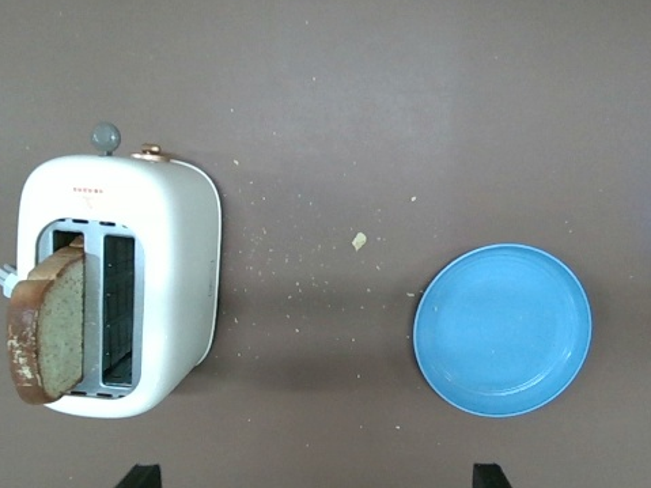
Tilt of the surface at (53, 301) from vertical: 4°
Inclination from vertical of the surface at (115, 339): 3°
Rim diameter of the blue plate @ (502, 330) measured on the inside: 18.5 centimeters
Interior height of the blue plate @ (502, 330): 1.7 centimeters
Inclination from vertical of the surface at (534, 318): 87°
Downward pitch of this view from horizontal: 83°
